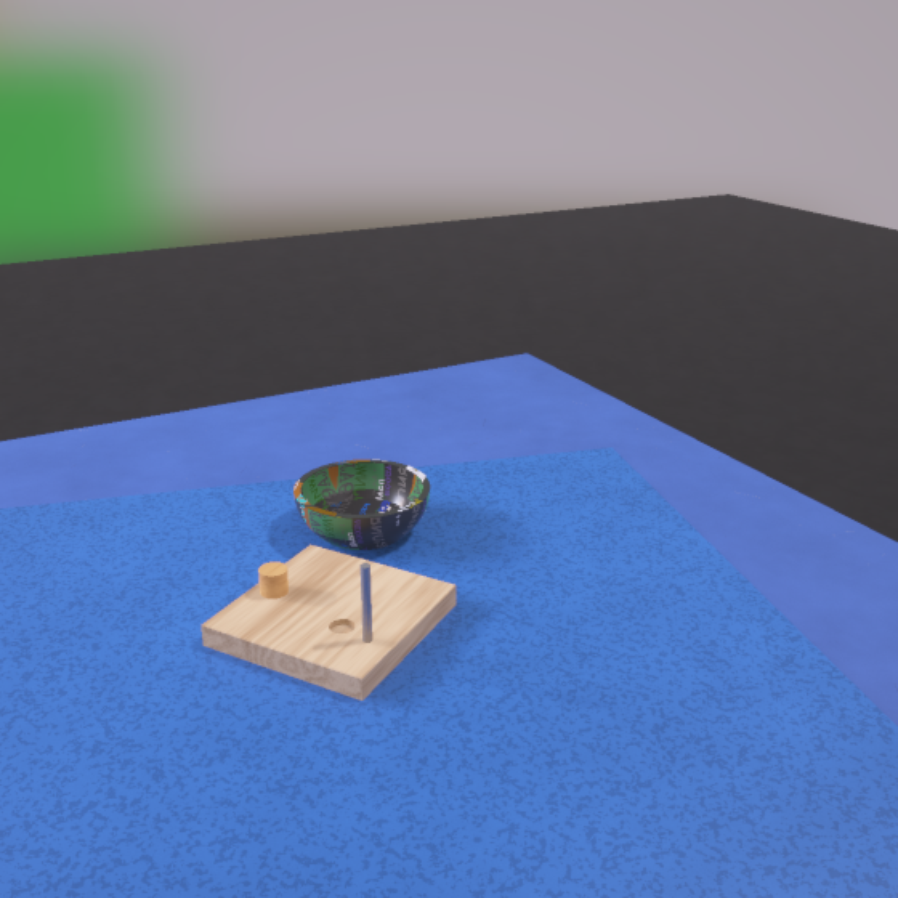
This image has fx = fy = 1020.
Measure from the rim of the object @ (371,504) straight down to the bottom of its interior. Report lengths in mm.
21 mm
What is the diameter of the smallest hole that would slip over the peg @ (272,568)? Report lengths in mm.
14 mm
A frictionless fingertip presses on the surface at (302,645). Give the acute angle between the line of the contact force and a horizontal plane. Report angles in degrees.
90 degrees
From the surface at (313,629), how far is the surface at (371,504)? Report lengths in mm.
140 mm
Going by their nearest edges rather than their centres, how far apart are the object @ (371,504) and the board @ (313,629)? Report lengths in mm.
10 mm
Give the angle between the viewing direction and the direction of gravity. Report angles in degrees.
67 degrees
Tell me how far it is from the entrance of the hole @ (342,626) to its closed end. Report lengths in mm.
3 mm
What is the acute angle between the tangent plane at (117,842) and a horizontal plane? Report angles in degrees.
0 degrees
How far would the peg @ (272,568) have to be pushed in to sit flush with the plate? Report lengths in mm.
13 mm
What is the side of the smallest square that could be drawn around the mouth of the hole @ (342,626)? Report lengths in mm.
12 mm
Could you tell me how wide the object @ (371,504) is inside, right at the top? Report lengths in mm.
69 mm
